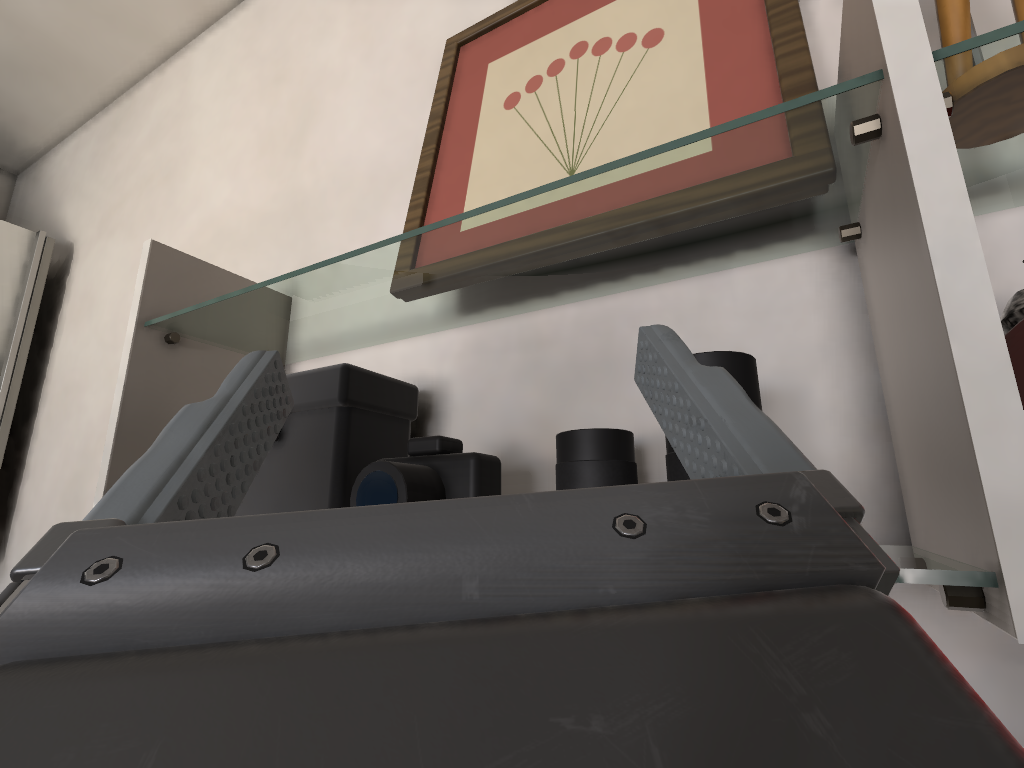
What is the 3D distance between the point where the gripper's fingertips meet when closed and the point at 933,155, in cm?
25.5

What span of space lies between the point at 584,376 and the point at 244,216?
0.771 m

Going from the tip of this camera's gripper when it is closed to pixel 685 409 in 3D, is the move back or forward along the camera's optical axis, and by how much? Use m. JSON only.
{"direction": "back", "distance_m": 0.038}

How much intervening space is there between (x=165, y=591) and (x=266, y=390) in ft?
0.282

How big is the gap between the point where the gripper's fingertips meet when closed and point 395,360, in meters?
0.538

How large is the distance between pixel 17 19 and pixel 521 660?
1.851 m

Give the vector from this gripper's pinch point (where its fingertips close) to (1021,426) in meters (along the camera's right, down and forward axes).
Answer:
(0.224, 0.023, 0.046)

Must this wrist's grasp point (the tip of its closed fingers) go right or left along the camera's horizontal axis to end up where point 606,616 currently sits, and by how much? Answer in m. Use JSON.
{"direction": "right", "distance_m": 0.026}

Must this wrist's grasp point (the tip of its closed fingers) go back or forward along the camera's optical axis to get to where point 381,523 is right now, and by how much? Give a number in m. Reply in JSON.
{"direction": "back", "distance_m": 0.090}

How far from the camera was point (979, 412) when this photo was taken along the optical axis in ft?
0.710

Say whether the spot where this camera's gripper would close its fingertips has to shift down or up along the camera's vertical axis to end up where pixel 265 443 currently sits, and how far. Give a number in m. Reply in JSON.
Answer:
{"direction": "down", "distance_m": 0.022}

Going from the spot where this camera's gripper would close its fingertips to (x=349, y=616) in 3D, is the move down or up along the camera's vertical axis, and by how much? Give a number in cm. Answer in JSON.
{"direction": "down", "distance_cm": 3.4}

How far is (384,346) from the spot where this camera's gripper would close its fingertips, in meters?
0.560

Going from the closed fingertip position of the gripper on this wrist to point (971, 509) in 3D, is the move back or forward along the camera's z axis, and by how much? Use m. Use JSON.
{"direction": "forward", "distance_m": 0.067}

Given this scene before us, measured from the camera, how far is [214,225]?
1.001m

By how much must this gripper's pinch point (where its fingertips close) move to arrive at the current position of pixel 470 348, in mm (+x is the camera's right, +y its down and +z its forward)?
(-36, -37, 461)

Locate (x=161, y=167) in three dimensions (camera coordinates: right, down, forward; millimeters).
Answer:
(-812, -501, 1180)

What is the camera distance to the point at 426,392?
2.112 feet

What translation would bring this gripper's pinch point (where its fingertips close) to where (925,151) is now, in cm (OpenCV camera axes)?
(21.5, -10.7, 8.4)

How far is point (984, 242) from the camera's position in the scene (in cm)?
39.8
